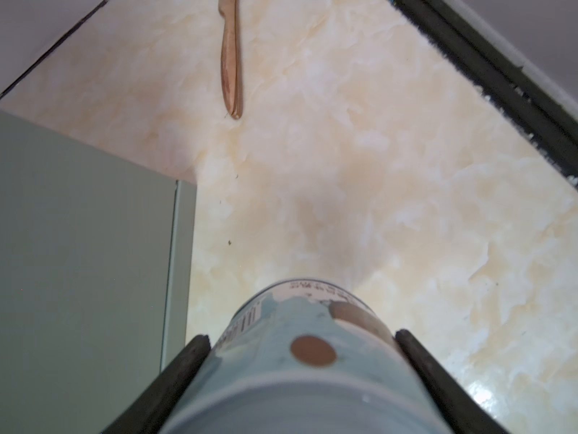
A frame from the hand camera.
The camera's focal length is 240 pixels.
Need the closer of the spot at (468, 356) and the spot at (192, 93) to the camera.
the spot at (468, 356)
Need the closer of the spot at (90, 262) and the spot at (251, 106) to the camera.
the spot at (90, 262)
Need the closer of the spot at (474, 357) and the spot at (537, 103) to the camera.
the spot at (474, 357)
Depth estimate for the spot at (517, 87), please. (Unit: meters)
0.194 m
